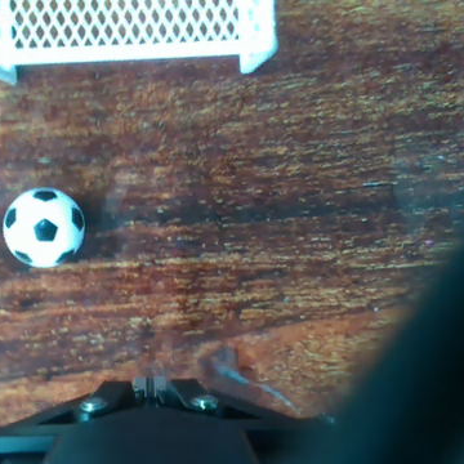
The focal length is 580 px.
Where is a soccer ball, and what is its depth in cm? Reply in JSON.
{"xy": [45, 217], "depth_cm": 25.5}
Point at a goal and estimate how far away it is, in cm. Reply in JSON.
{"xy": [25, 31], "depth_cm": 27.0}
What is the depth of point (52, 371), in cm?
29.2
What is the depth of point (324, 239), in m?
0.288
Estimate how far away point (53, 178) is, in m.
0.280
